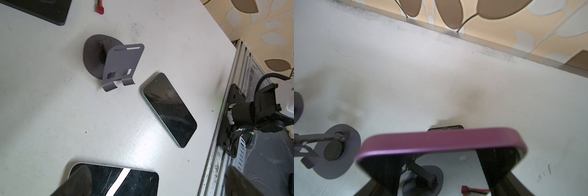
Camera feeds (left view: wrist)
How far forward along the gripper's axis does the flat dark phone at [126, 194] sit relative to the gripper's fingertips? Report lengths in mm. 84 millimeters
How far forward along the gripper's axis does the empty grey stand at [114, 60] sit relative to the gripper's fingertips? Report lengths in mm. 155 millimeters
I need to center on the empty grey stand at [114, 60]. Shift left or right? left
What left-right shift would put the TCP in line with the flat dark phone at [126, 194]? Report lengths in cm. 4.7 centimeters left
